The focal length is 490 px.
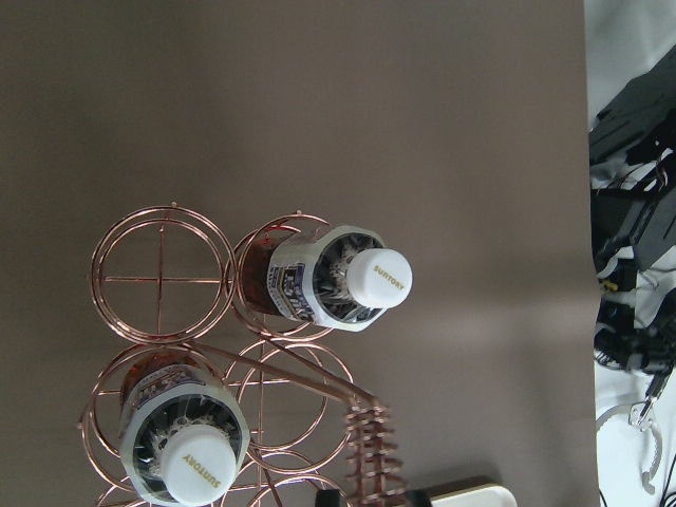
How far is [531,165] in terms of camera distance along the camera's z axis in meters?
0.61

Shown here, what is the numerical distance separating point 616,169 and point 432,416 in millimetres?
413

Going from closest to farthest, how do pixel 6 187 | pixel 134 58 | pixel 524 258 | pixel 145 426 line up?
1. pixel 145 426
2. pixel 6 187
3. pixel 134 58
4. pixel 524 258

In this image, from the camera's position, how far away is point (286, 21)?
0.52 meters

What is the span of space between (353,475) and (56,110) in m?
0.45

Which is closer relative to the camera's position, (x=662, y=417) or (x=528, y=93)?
(x=528, y=93)

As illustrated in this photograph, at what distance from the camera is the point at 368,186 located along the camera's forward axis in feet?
1.78

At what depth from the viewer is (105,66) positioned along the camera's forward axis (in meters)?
0.46

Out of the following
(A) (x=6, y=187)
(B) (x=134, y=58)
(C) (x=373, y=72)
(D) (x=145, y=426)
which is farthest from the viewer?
(C) (x=373, y=72)

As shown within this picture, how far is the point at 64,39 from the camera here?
17.86 inches

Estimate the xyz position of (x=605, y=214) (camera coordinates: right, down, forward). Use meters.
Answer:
(0.352, -0.055, 0.647)

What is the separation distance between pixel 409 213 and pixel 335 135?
0.12 m

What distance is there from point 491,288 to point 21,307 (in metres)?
0.49

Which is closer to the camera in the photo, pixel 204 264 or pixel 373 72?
pixel 204 264

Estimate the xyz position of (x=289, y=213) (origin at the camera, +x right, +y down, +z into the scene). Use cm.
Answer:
(-5.1, -4.5, 51.5)

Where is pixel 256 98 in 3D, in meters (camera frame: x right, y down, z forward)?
(-0.085, -0.163, 0.508)

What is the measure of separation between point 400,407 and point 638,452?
494 millimetres

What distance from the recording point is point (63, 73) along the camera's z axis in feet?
1.49

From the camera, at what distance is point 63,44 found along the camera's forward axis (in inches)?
17.85

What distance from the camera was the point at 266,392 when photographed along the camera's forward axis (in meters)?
0.50

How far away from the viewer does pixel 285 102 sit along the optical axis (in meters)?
0.52

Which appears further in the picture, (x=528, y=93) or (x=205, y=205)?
(x=528, y=93)

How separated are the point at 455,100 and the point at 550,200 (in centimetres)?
17.5
